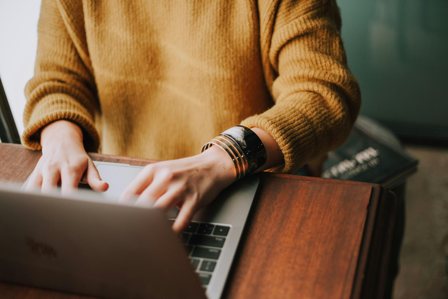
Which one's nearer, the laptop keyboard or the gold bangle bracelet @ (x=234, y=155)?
laptop keyboard
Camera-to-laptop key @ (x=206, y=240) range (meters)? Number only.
0.455
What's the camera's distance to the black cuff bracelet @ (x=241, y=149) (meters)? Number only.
0.527
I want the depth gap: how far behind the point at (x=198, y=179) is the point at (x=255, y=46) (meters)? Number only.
0.216
